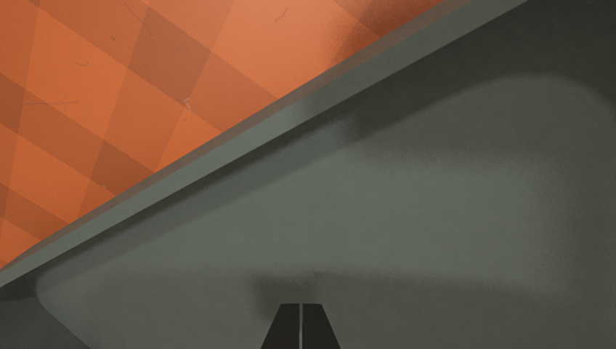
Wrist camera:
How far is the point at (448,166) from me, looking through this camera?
Its depth is about 0.09 meters.
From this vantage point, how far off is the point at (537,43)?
Around 0.07 meters.
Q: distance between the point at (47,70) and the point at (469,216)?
About 0.13 meters.
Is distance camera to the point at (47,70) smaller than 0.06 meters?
no
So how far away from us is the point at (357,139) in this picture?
Looks like 0.09 meters.
